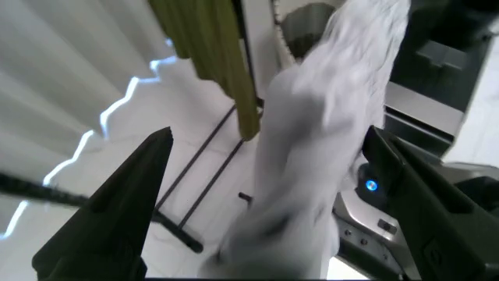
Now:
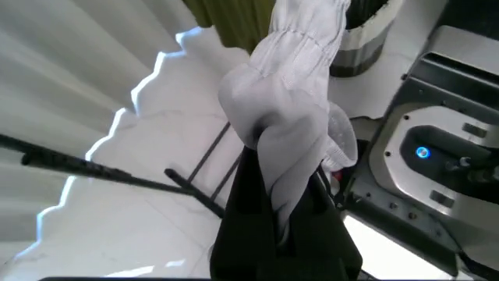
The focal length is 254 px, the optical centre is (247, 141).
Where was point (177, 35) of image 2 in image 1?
[152, 62]
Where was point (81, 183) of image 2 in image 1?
[34, 210]
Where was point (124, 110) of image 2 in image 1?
[91, 133]
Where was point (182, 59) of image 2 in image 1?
[155, 86]
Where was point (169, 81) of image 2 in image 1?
[141, 106]
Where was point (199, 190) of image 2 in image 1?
[167, 218]
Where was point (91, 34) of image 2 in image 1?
[64, 57]
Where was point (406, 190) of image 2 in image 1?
[358, 219]
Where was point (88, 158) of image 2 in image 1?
[47, 181]
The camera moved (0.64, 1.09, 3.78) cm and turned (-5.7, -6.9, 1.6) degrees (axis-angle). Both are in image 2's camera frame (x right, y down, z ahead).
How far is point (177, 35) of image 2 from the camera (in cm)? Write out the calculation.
Match in image 1: (152, 62)
Lens distortion: small
Corrected for the turn = (152, 62) rotated by (5.7, 6.9, -1.6) degrees = (180, 39)
Disparity in y = 39 - 35 = 4 px, too small to triangulate
Depth by eye ≈ 140.2 cm
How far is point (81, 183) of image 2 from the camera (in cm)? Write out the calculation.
Match in image 1: (34, 210)
Lens distortion: small
Corrected for the turn = (34, 210) rotated by (5.7, 6.9, -1.6) degrees = (87, 184)
Disparity in x = 87 - 81 = 6 px, too small to triangulate
Depth by eye ≈ 132.4 cm
